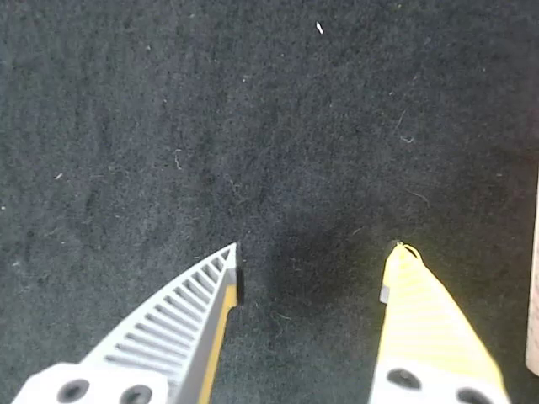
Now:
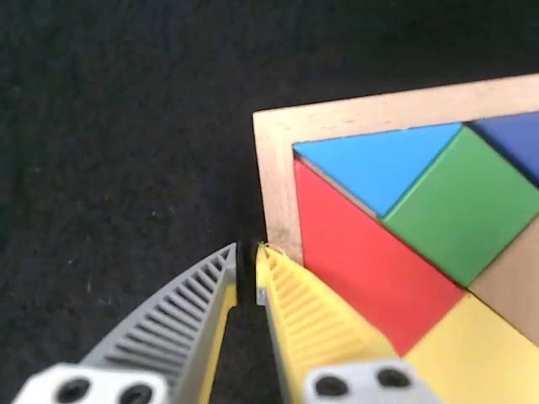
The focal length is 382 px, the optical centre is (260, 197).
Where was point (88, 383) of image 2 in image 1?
on the gripper
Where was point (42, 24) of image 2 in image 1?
out of view
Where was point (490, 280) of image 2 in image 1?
out of view
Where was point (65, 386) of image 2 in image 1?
on the gripper
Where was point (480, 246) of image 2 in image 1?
out of view
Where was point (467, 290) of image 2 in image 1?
out of view
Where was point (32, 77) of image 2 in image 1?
out of view
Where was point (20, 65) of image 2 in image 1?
out of view
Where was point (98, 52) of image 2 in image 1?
out of view
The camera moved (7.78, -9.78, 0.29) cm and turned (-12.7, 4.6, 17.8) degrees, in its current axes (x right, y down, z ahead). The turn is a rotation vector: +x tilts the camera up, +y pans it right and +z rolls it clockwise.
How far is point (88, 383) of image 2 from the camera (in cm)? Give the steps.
Match in image 1: it moves with the camera, so can't triangulate
Estimated depth ≈ 7.1 cm
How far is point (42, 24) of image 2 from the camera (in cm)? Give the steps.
Match in image 1: out of view, so can't triangulate
Estimated depth ≈ 10.6 cm
